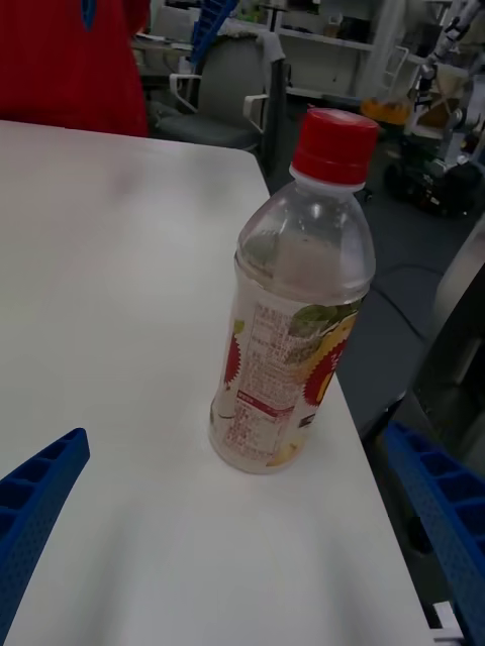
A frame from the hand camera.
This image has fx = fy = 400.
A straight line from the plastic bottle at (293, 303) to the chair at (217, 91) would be 115 inches long.
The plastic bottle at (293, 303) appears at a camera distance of 7 inches.
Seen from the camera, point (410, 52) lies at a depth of 162 inches.
